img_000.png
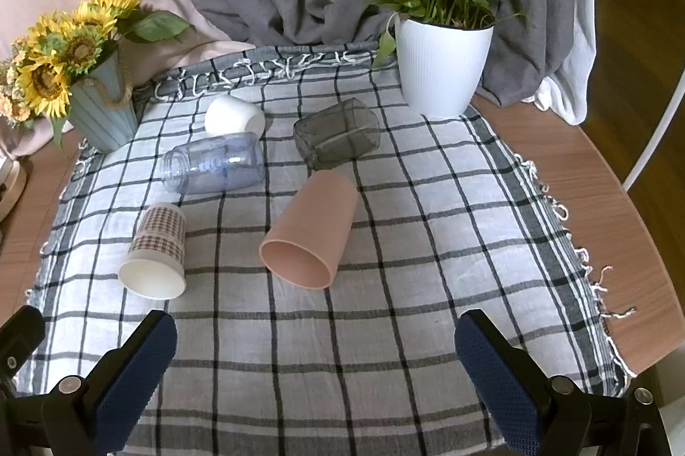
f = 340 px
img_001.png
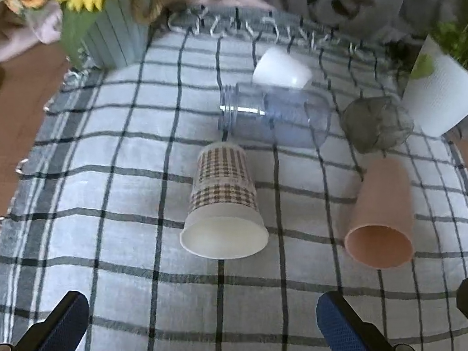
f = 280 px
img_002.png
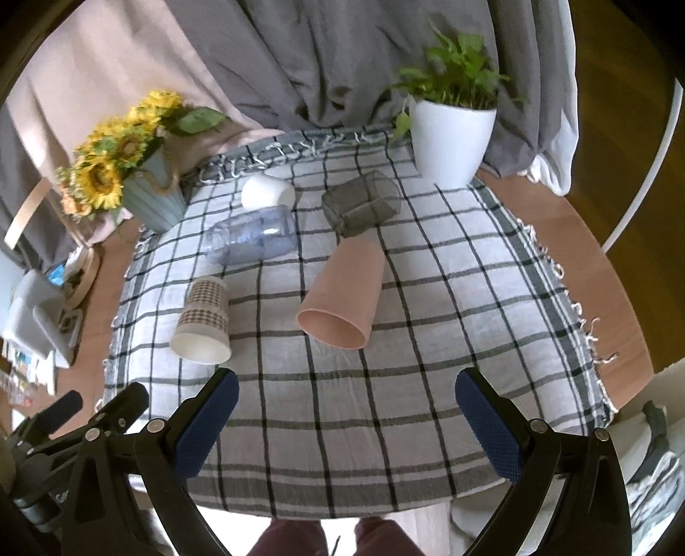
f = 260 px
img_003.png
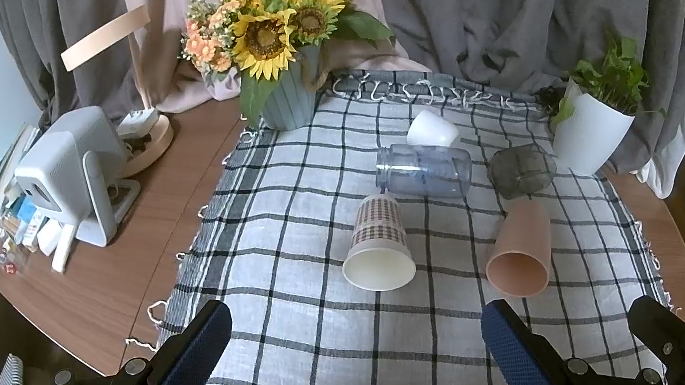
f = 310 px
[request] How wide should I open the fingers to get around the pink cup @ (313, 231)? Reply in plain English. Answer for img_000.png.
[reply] About 6.5 centimetres across.
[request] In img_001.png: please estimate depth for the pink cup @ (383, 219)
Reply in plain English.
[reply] The depth is 20.7 centimetres.
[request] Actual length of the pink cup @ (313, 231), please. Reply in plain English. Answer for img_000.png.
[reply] I'd put the pink cup @ (313, 231) at 12.2 centimetres.
